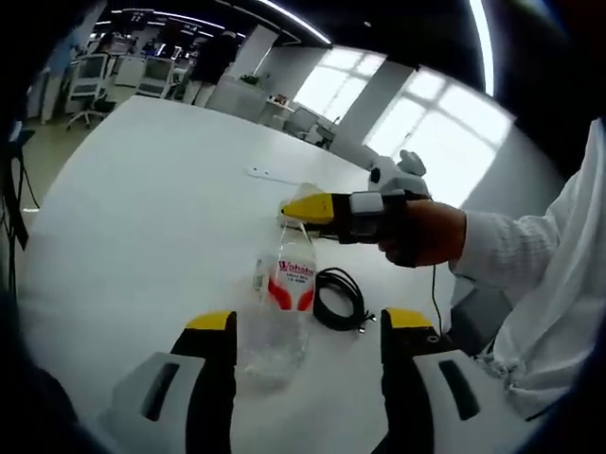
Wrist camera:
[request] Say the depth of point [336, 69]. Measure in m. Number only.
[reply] 3.2
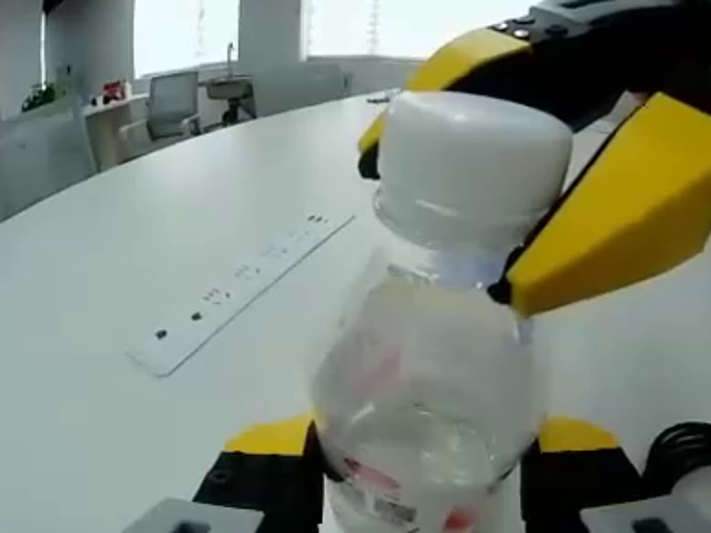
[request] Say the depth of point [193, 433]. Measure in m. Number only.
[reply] 0.2
